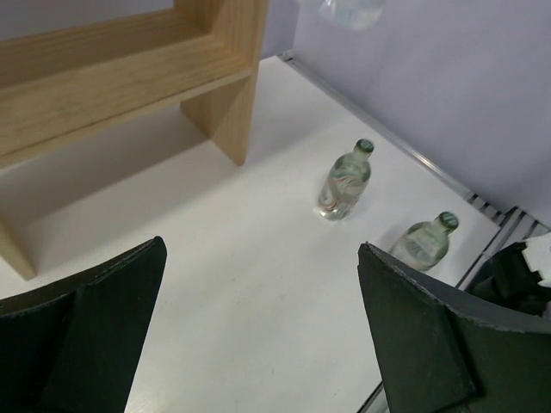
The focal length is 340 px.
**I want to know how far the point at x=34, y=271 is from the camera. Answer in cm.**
about 47.0 cm

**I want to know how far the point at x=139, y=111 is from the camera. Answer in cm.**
about 40.0 cm

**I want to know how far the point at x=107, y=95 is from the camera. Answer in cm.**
about 40.2 cm

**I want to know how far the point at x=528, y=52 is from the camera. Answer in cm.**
about 58.9 cm

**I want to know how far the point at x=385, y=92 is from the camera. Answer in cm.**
about 82.0 cm

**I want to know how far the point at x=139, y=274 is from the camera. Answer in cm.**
about 12.2 cm

